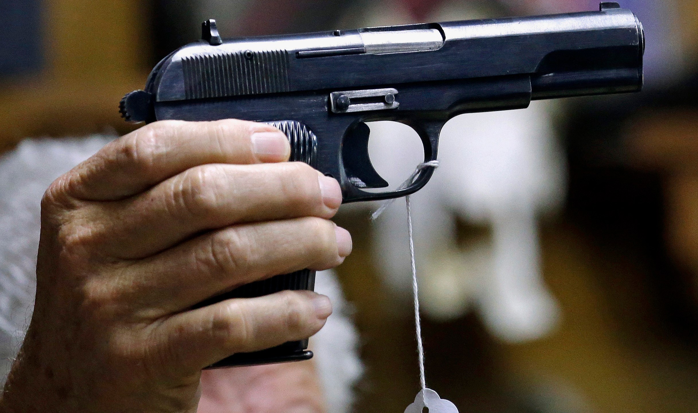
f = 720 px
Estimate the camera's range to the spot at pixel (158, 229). 23.4 cm
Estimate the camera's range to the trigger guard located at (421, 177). 28.2 cm
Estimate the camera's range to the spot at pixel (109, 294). 24.1 cm
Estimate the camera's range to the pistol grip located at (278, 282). 25.0 cm
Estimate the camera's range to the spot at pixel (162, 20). 39.3 cm
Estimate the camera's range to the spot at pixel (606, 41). 27.6 cm
